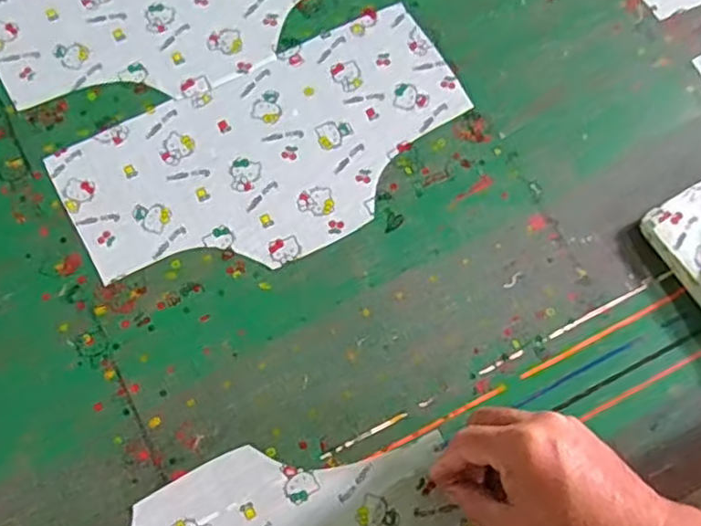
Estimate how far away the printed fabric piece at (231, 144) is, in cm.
54.2
